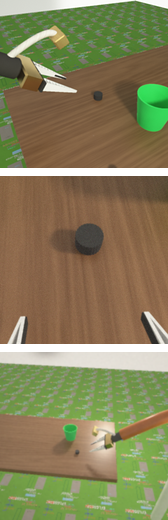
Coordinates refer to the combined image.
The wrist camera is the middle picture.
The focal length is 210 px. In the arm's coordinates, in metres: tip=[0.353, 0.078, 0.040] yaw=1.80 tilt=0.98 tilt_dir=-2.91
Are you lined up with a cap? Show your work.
Cap: pixel (88, 239)
Going straight down, the gripper lands at: (79, 330)
Offset right in the image ~ 0.014 m
Offset up in the image ~ 0.075 m
Image right, in the arm's axes = (cos(yaw), sin(yaw)) = (cos(1.80), sin(1.80)) = (-0.227, 0.974)
Image up, in the arm's axes = (-sin(yaw), cos(yaw)) = (-0.974, -0.227)
Move = offset right * image right + offset up * image up = 0.014 * (-0.227, 0.974) + 0.075 * (-0.974, -0.227) = (-0.076, -0.003) m
New position = tip + move = (0.353, 0.078) + (-0.076, -0.003) = (0.277, 0.075) m
Length of the move = sqrt((-0.076)**2 + (-0.003)**2) = 0.076 m
Lined up (within 0.02 m)? 0.076 >= 0.02, so no
